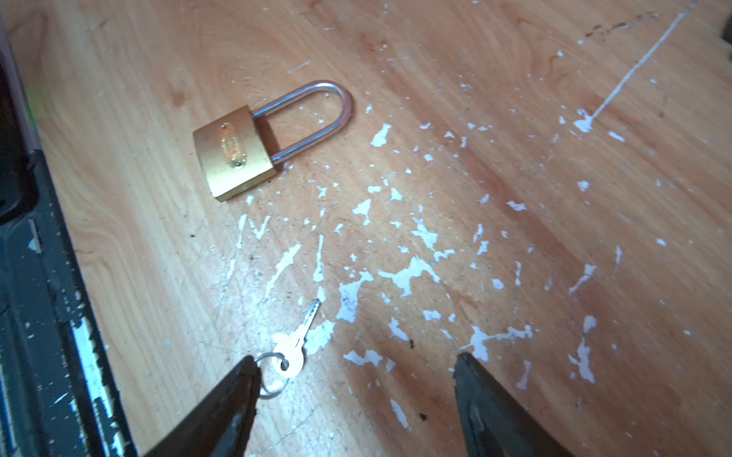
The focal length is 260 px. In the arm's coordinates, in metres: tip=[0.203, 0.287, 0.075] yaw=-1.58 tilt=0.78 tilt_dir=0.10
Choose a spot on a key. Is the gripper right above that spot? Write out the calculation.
Key: pixel (291, 348)
Going straight down, the gripper lands at: (365, 344)
Error right in the picture ~ -0.045 m
Error up in the picture ~ -0.002 m
Picture right, in the arm's axes = (cos(yaw), sin(yaw)) = (cos(-1.58), sin(-1.58)) = (-0.009, -1.000)
Picture up, in the arm's axes = (-sin(yaw), cos(yaw)) = (1.000, -0.009)
Move = error right * picture right + error up * picture up = -0.045 * (-0.009, -1.000) + (-0.002) * (1.000, -0.009) = (-0.002, 0.045) m
New position = tip + move = (0.203, 0.287) + (-0.002, 0.045) = (0.201, 0.332) m
Length of the move = sqrt((-0.002)**2 + 0.045**2) = 0.045 m
Lined up (within 0.02 m)? 0.045 >= 0.02, so no
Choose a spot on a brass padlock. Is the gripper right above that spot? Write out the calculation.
Brass padlock: pixel (237, 164)
Going straight down, the gripper lands at: (365, 344)
Error right in the picture ~ -0.086 m
Error up in the picture ~ 0.109 m
Picture right, in the arm's axes = (cos(yaw), sin(yaw)) = (cos(-1.58), sin(-1.58)) = (-0.009, -1.000)
Picture up, in the arm's axes = (-sin(yaw), cos(yaw)) = (1.000, -0.009)
Move = error right * picture right + error up * picture up = -0.086 * (-0.009, -1.000) + 0.109 * (1.000, -0.009) = (0.110, 0.085) m
New position = tip + move = (0.203, 0.287) + (0.110, 0.085) = (0.313, 0.372) m
Length of the move = sqrt(0.110**2 + 0.085**2) = 0.139 m
Lined up (within 0.02 m)? 0.139 >= 0.02, so no
